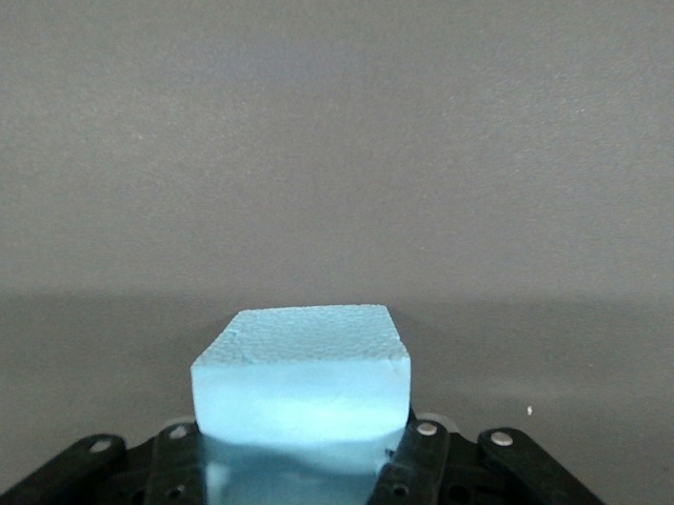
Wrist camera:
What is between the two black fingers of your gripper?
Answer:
A light blue block.
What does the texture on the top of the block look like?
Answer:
The top of the block looks rough and bumpy, like foam.
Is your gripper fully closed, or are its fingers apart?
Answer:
Its fingers are apart, with a block between them.
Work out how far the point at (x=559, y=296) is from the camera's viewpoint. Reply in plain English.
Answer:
I'd say 164 millimetres.
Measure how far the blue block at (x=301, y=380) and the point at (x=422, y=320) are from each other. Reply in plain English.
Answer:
Looks like 72 millimetres.
